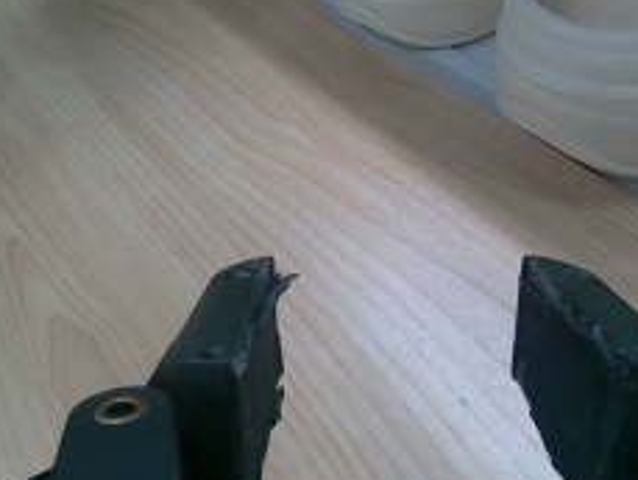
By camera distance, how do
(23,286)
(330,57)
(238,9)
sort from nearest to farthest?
1. (23,286)
2. (330,57)
3. (238,9)

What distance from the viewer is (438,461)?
0.173 metres

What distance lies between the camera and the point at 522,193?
0.719ft

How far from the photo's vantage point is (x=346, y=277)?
22.0 cm

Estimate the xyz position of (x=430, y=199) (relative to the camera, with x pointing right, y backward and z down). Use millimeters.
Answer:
(43, -230, -15)

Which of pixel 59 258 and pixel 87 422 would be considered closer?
pixel 87 422

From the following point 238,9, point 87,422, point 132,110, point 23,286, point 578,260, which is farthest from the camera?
point 238,9

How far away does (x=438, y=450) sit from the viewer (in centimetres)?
17.5

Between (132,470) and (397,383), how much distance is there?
139 millimetres

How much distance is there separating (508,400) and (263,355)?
11.6 cm

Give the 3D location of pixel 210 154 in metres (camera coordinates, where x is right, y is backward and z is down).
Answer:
(-0.049, -0.282, -0.038)

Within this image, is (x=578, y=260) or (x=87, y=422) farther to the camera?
(x=578, y=260)

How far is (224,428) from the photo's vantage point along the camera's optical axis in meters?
0.073

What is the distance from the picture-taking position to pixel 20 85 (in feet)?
1.200

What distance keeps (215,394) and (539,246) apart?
15.9cm

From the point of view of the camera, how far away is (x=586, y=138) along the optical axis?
0.184 metres

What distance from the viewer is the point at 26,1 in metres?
0.427

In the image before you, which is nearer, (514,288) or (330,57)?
(514,288)

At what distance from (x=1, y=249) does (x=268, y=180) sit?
0.430 feet

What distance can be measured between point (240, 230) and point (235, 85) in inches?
3.65

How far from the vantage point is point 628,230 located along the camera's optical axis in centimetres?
19.8

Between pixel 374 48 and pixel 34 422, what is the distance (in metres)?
0.216

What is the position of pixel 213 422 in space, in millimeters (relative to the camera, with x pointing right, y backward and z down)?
(-13, -73, 22)
